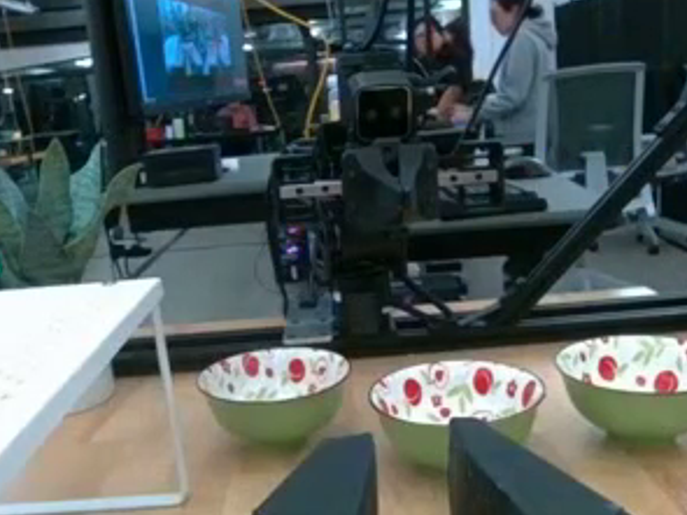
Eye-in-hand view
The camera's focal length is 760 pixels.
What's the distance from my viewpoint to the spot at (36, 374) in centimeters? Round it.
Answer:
approx. 31 centimetres
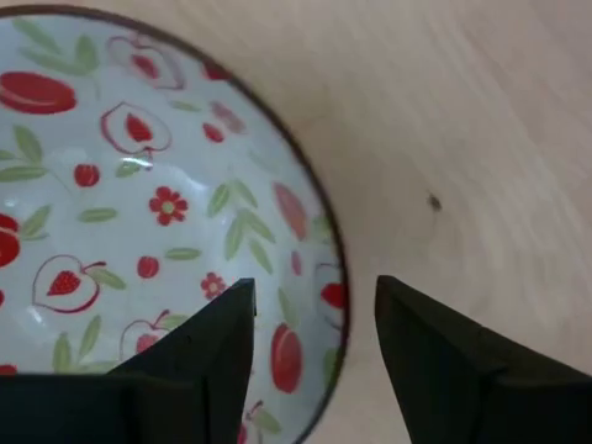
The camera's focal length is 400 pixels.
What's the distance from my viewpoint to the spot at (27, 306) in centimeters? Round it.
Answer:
approx. 12 centimetres
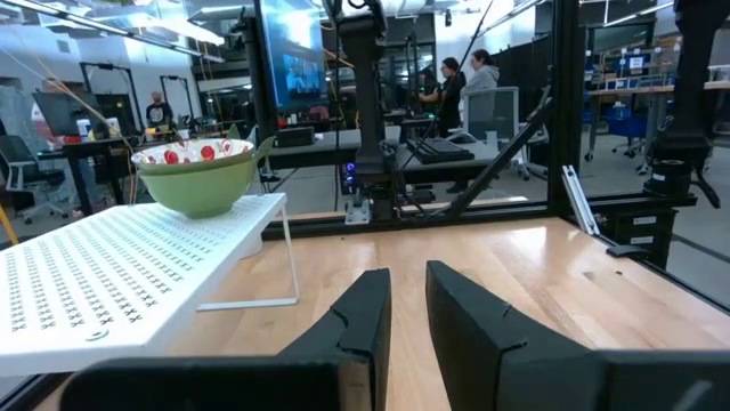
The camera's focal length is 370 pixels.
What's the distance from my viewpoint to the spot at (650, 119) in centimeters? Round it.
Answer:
approx. 380 centimetres
